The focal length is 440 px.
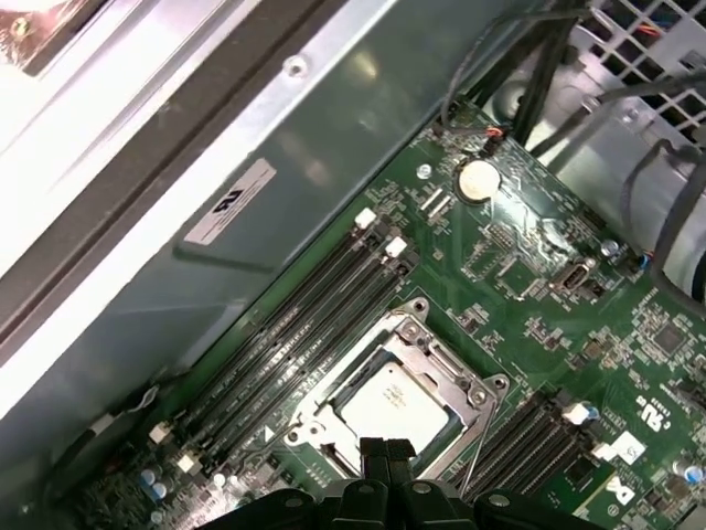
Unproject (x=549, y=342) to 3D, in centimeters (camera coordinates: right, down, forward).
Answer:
(9.9, 3.6, 21.8)

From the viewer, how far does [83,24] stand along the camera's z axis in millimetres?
261

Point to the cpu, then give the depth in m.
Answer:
(392, 403), 0.215 m

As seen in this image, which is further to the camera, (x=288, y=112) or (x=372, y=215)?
(x=372, y=215)

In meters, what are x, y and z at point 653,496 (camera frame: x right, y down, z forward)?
(0.147, 0.110, 0.211)

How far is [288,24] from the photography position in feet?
0.27

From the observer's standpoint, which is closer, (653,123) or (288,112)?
(288,112)

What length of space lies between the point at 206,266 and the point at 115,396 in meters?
0.08

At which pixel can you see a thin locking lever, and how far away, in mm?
[479,447], 217 mm

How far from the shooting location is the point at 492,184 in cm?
21.8

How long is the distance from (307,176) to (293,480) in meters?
0.16

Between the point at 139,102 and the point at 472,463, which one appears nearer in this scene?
the point at 472,463

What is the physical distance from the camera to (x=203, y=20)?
25.6cm

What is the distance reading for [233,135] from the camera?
0.08m

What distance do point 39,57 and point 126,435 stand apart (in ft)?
0.74

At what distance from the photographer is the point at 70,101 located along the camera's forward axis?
25.7 centimetres

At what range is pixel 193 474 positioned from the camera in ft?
0.70

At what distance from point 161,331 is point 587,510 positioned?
21.7 centimetres

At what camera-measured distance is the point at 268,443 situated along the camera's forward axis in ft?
0.74
